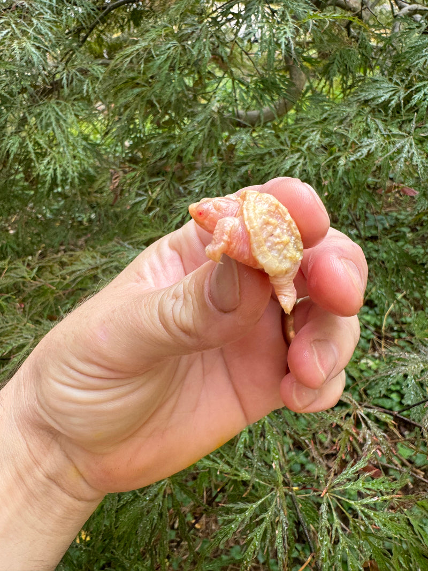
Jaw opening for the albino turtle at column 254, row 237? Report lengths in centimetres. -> about 2.5cm
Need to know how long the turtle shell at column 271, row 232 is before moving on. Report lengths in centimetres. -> about 2.6cm
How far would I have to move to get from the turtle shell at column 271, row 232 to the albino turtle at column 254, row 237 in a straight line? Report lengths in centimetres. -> about 0.7cm
